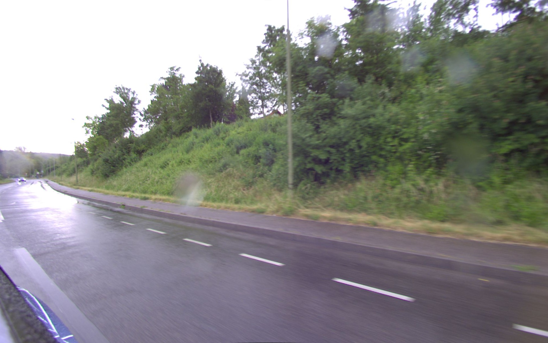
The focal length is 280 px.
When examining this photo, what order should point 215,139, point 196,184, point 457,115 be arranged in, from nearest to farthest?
point 457,115
point 196,184
point 215,139

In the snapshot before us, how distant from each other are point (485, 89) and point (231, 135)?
15.3m

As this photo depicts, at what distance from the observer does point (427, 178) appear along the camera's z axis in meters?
7.86

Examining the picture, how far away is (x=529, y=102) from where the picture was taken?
22.3 feet

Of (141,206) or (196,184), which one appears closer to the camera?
(141,206)

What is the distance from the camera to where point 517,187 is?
6.53 meters

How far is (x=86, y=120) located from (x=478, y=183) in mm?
54391

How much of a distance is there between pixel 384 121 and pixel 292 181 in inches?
137

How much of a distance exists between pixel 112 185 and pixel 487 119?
86.8 ft

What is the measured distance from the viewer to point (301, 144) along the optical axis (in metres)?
9.91

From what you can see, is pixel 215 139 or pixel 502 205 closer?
pixel 502 205

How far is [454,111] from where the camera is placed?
858 cm

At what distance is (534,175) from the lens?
6.84 m

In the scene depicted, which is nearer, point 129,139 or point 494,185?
point 494,185

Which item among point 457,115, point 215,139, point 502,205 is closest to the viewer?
point 502,205

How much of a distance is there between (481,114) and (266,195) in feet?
23.9

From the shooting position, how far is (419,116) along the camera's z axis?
9.33 meters

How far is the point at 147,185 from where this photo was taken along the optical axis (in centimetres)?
1862

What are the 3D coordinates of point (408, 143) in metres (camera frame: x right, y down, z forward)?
(4.18, -0.77, 8.54)

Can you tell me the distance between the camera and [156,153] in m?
29.9

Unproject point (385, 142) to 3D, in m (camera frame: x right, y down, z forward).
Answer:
(3.72, -0.87, 9.13)

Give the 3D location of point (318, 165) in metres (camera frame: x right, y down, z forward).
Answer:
(1.78, -0.19, 10.26)

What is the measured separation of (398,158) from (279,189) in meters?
4.75
